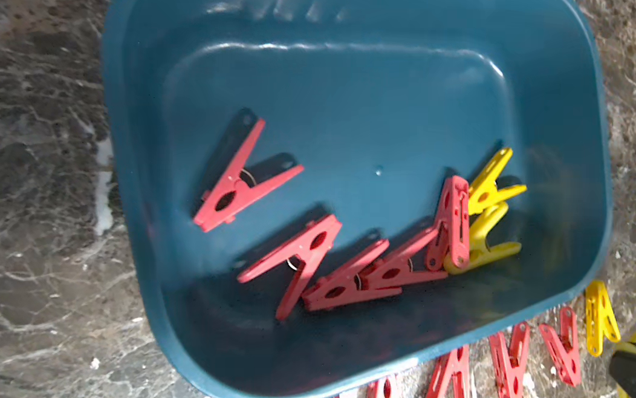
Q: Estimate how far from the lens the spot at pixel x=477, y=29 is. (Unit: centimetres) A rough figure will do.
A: 25
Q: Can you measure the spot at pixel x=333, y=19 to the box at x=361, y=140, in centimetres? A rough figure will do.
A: 6
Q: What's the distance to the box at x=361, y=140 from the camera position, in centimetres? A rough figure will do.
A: 24
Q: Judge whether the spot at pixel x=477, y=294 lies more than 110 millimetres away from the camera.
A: Yep
